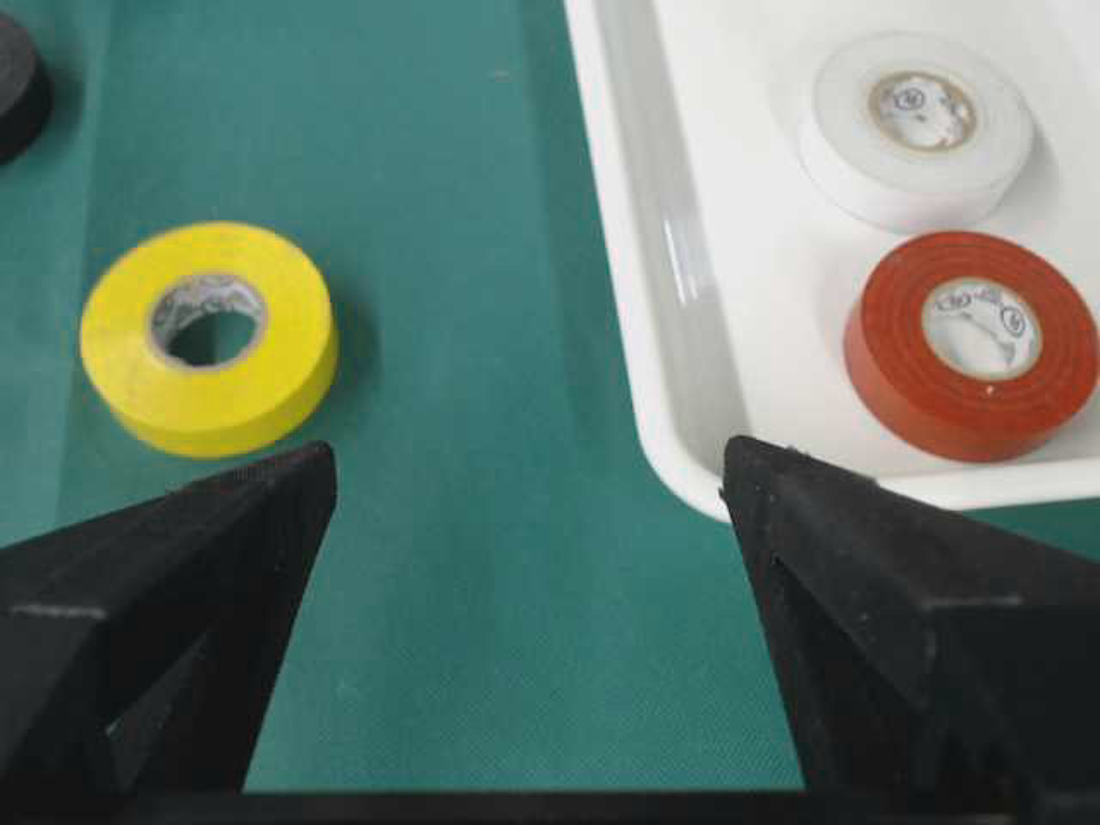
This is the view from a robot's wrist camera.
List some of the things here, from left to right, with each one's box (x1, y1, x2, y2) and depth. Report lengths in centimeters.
1. yellow tape roll: [81, 222, 339, 457], 31.8 cm
2. white plastic tray: [567, 0, 1100, 519], 36.6 cm
3. white tape roll: [801, 33, 1033, 234], 38.2 cm
4. red tape roll: [844, 232, 1100, 462], 35.2 cm

